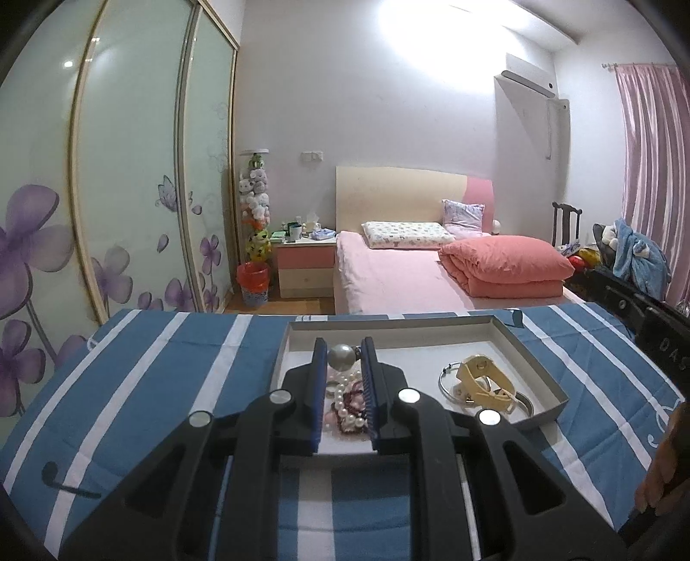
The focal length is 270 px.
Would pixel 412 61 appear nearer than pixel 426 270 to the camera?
No

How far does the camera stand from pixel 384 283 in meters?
1.316

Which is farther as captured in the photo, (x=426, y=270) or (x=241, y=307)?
(x=241, y=307)

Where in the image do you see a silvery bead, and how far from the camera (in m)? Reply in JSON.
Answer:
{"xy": [343, 357], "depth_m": 0.119}

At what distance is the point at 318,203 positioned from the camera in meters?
2.148

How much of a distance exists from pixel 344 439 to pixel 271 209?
2143 millimetres

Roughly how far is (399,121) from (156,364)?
2.317 metres

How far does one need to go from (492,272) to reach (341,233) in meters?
1.308

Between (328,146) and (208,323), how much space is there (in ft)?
6.456

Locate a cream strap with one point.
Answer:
[481, 379]

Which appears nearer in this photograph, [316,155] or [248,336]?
[248,336]

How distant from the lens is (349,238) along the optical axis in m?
2.023

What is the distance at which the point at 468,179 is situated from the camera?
2084 mm

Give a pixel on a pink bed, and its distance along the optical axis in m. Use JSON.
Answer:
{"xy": [387, 275], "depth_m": 1.403}

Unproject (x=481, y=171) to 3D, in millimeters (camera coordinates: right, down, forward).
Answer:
(1296, -1043, 2112)

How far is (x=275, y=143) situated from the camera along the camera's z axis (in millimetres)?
1931

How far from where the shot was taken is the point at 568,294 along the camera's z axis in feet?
3.906

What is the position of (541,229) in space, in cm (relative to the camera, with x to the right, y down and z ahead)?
(223.6, -59.1, 235.9)

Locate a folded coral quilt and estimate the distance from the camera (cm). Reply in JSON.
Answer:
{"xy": [505, 268], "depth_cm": 109.6}

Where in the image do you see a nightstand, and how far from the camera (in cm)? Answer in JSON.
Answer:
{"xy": [306, 268], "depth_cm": 199.1}

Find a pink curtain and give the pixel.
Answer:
(646, 173)

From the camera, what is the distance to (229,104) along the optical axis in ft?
5.498

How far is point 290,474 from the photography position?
0.185 metres
